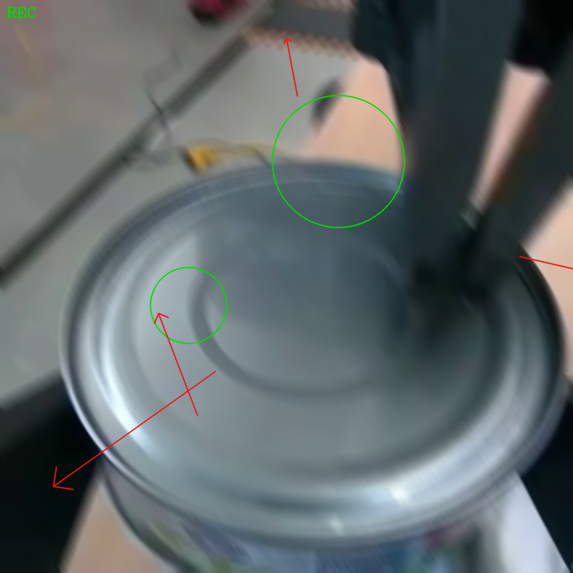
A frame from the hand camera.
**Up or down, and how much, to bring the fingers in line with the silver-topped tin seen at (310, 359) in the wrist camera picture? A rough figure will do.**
Roughly 15 mm up.

